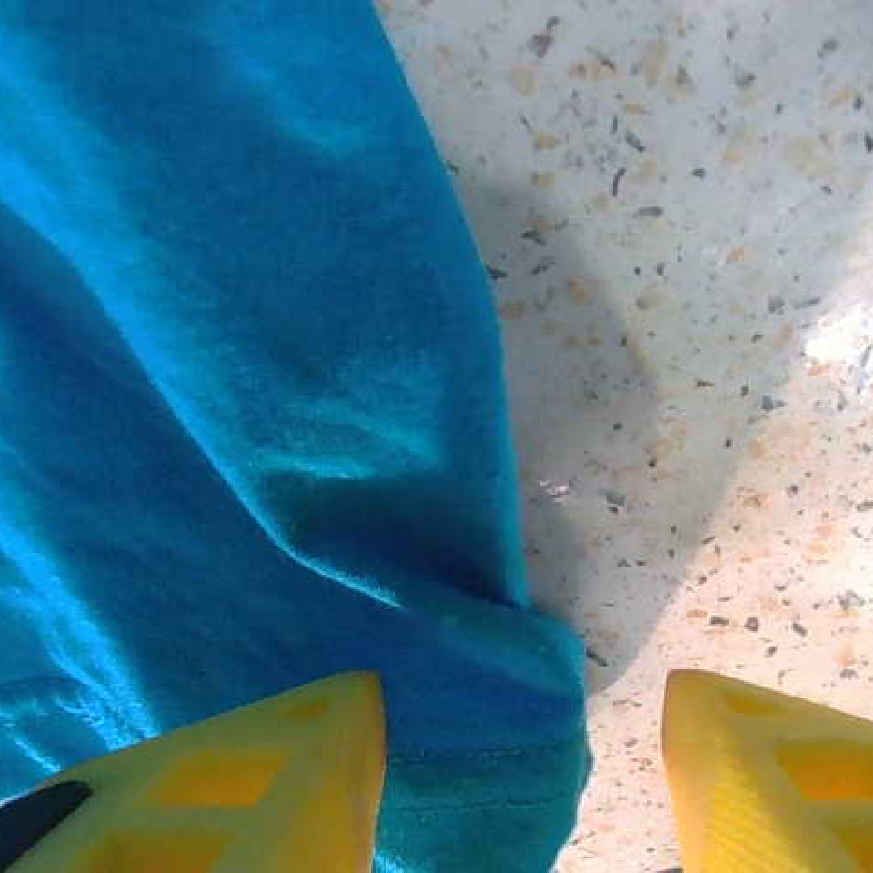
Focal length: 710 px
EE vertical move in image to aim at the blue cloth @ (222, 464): up
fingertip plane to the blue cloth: 0.6 inches
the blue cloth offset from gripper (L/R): 1.6 inches left
